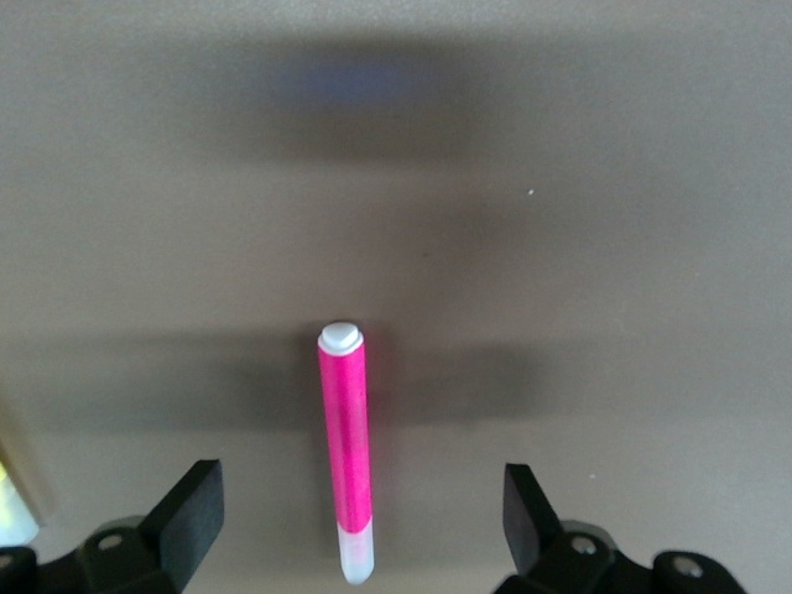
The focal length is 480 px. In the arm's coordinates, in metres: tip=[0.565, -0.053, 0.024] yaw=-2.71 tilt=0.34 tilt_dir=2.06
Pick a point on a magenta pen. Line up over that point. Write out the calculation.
Magenta pen: at (342, 352)
Where the gripper would land: (368, 434)
Gap right in the image ~ -0.008 m
Gap up in the image ~ 0.039 m
Image right, in the arm's axes = (cos(yaw), sin(yaw)) = (cos(-2.71), sin(-2.71)) = (-0.908, -0.418)
Image up, in the arm's axes = (-sin(yaw), cos(yaw)) = (0.418, -0.908)
Move = gap right * image right + gap up * image up = -0.008 * (-0.908, -0.418) + 0.039 * (0.418, -0.908) = (0.024, -0.032) m
New position = tip + move = (0.565, -0.053) + (0.024, -0.032) = (0.589, -0.085) m
Length of the move = sqrt(0.024**2 + (-0.032)**2) = 0.040 m
Lined up before moving (within 0.02 m)? 0.040 >= 0.02, so no
